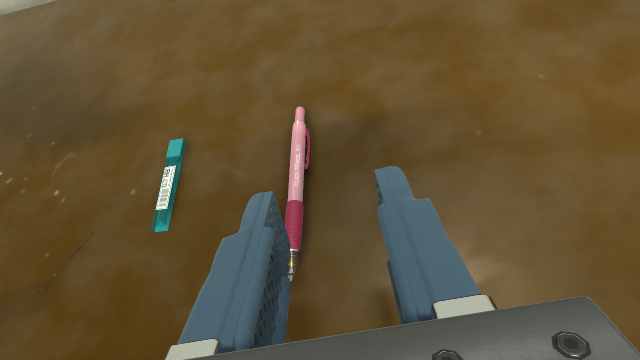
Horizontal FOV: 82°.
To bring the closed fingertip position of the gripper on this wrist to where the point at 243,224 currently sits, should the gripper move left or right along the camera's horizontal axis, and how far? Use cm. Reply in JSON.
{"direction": "left", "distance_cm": 3.1}

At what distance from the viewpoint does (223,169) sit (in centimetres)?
29.8

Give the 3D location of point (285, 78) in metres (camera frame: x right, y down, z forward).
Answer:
(-0.031, -0.092, 0.333)

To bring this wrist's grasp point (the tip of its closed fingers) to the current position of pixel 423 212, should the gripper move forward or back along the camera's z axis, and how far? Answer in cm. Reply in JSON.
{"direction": "back", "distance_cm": 4.4}

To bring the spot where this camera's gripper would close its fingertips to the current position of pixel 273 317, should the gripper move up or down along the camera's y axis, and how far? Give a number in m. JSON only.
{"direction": "down", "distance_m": 0.031}

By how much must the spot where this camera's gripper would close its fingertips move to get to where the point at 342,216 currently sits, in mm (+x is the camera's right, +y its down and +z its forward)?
(11, 13, 101)

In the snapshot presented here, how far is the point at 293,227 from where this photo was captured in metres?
0.246

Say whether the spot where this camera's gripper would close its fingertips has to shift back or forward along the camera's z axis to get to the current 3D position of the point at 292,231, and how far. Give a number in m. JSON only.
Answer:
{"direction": "forward", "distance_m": 0.091}

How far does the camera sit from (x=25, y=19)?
0.504 metres

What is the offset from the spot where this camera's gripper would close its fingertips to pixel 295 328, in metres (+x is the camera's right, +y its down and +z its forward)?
(-0.019, 0.079, 0.072)

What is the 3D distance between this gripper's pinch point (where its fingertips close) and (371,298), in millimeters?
96

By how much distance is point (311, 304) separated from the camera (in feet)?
0.754

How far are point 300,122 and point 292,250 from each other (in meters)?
0.105

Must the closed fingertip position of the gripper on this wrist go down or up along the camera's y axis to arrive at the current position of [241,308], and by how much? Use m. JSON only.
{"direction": "down", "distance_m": 0.020}

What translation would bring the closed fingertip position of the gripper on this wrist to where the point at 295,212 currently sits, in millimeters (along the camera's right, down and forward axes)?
(-21, 10, 98)

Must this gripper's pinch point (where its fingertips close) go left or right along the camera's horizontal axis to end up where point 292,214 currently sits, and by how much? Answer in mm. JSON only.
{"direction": "left", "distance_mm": 23}

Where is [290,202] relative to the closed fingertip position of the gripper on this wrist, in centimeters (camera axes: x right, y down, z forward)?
(-2.5, 0.4, 10.2)

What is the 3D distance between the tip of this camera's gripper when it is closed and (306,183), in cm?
12.2
